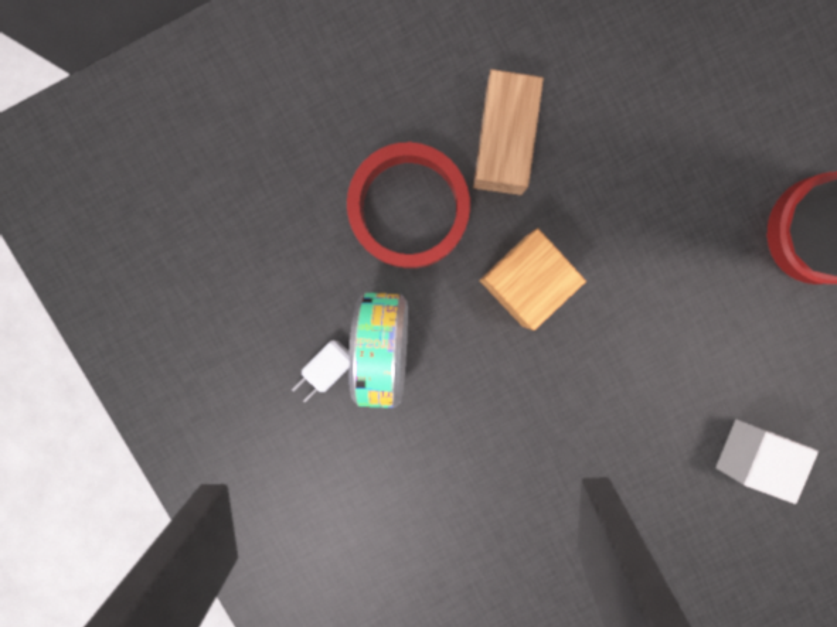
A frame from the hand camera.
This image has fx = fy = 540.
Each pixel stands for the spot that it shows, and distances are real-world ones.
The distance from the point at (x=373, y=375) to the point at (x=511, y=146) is 20 centimeters.
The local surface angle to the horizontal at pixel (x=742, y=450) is 90°.
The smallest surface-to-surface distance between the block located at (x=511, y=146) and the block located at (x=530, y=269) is 3 centimeters.
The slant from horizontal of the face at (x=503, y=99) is 0°.
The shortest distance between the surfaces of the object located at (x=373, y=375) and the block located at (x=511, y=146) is 10 centimeters.
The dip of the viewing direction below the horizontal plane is 88°.
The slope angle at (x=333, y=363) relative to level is 0°.
